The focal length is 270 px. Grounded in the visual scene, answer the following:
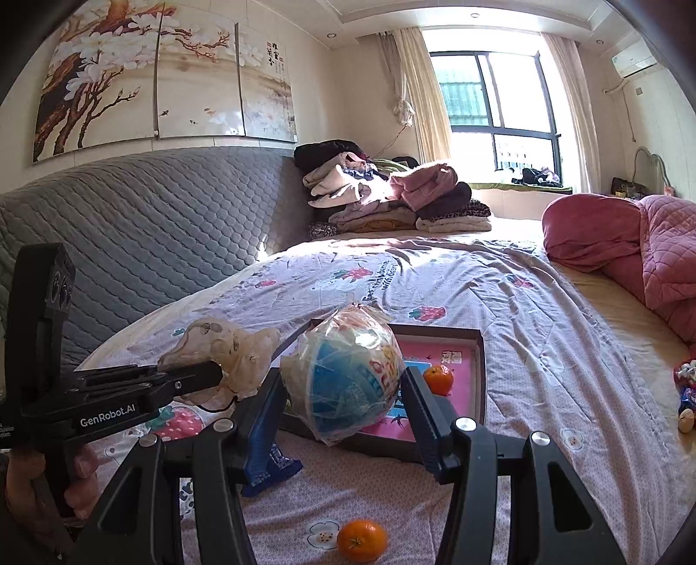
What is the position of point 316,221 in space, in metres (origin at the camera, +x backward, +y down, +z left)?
(-1.526, -0.491, 0.171)

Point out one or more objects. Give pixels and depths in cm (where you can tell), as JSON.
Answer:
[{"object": "plastic-wrapped round snack pack", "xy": [344, 374], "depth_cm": 9.9}, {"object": "loose orange", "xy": [362, 540]}]

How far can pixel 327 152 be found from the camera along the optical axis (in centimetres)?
139.2

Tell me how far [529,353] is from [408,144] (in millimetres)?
2704

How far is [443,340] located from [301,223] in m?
1.208

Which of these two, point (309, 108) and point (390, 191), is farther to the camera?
point (309, 108)

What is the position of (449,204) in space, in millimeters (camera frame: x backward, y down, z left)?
(-1146, -477, -495)

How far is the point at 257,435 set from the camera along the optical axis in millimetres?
76

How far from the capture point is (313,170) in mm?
1462

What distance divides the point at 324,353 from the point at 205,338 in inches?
4.08

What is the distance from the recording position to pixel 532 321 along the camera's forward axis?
0.405m

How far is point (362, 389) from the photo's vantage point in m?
0.099

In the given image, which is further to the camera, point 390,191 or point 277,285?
point 390,191

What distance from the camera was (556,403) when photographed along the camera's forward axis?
233 millimetres

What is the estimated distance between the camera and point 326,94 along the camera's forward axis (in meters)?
2.077

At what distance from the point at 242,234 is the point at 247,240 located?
4.0 centimetres

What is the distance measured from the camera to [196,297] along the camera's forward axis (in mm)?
776

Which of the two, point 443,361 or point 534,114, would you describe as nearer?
point 443,361
